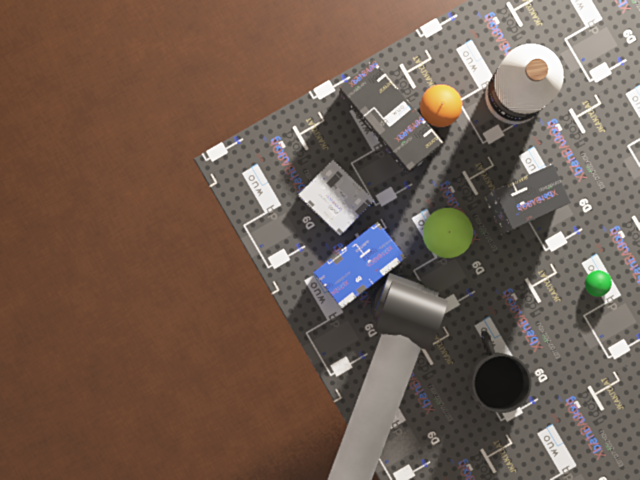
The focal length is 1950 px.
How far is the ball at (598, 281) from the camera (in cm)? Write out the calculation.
Physical size ≈ 3.8 cm
Edges: (598, 270), (598, 296)
Size in pixels = 296 − 270 = 26 px
Distance = focal length × physical size ÷ size in pixels = 1950 × 3.8 ÷ 26 = 285.0 cm
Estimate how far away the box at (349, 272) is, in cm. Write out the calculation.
Physical size ≈ 11.9 cm
Edges: (327, 290), (391, 240)
Size in pixels = √((391 − 327)² + (290 − 240)²) = 81 px
Distance = focal length × physical size ÷ size in pixels = 1950 × 11.9 ÷ 81 = 286.5 cm
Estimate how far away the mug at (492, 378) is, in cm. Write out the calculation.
Physical size ≈ 8.5 cm
Edges: (475, 399), (512, 356)
Size in pixels = √((512 − 475)² + (399 − 356)²) = 57 px
Distance = focal length × physical size ÷ size in pixels = 1950 × 8.5 ÷ 57 = 290.8 cm
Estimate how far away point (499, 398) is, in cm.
290.1
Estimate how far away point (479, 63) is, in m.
2.923
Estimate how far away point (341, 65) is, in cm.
380.0
